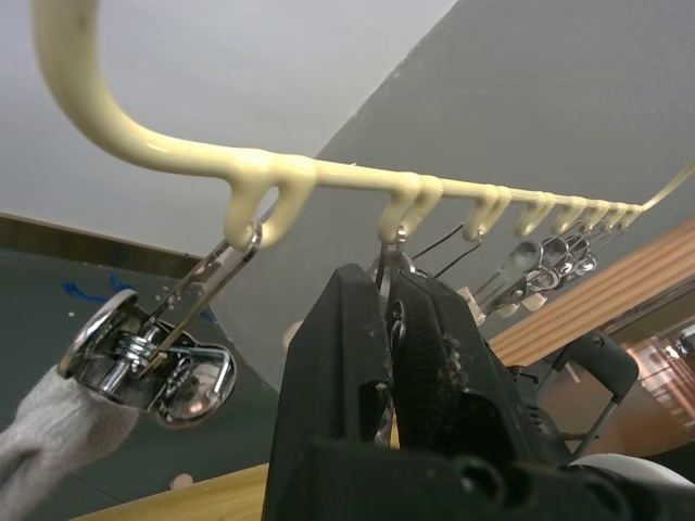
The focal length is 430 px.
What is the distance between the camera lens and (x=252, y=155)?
7.8 centimetres

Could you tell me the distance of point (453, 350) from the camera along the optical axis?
68mm

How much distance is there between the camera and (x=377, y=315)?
73mm

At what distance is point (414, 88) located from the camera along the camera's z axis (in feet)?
2.87

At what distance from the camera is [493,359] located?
6.9 centimetres

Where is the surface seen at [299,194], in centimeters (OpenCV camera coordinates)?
(-0.9, -1.3, 8.4)

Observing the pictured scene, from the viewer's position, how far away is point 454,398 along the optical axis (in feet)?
0.21

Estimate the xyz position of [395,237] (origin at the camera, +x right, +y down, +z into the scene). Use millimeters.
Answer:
(12, -6, 103)

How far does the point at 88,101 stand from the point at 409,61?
36.28 inches

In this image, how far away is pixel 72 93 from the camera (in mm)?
67

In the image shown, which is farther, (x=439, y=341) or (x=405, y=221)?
(x=405, y=221)

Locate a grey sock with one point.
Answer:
(50, 435)

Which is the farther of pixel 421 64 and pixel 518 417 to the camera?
pixel 421 64

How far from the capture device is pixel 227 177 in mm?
77

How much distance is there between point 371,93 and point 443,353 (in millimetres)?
1064

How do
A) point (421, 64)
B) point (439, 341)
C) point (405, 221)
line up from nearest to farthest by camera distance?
point (439, 341)
point (405, 221)
point (421, 64)

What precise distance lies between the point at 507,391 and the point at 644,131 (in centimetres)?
65.8
